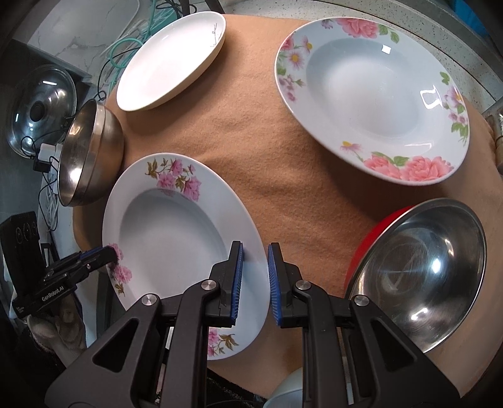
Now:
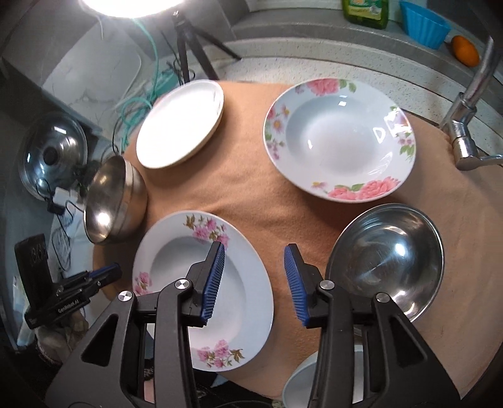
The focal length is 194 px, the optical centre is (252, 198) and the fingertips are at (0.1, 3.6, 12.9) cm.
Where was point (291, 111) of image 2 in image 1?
[315, 46]
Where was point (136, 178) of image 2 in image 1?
[110, 124]
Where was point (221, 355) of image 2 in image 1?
[210, 340]
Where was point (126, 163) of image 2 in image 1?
[98, 108]
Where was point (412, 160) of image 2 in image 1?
[466, 144]
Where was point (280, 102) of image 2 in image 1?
[300, 33]
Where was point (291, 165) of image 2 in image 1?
[312, 112]
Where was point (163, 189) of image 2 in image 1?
[142, 137]
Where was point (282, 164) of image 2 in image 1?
[299, 109]
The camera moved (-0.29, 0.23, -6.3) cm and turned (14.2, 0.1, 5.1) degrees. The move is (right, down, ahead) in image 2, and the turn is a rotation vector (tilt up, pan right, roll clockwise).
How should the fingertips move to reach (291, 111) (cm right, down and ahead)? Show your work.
Match in image 1: (315, 46)
Lens distortion: too large to triangulate
Depth ≈ 22.2 cm
Right of the camera ≈ 4.9 cm
Down from the camera ≈ -11.0 cm
Offset = (right, down, depth) − fingertips = (4.9, -11.0, 22.2) − (0.1, 3.6, 12.9) = (4.8, -14.6, 9.3) cm
Is that point where the fingertips would close? no
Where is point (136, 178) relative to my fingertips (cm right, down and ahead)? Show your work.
Match in image 1: (110, 124)
Lens distortion: too large to triangulate
Depth ≈ 24.4 cm
Right of the camera ≈ -16.8 cm
Down from the camera ≈ -3.0 cm
Offset = (right, down, depth) − fingertips = (-16.8, -3.0, 24.4) − (0.1, 3.6, 12.9) = (-16.9, -6.6, 11.5) cm
Is that point where the fingertips would close? no
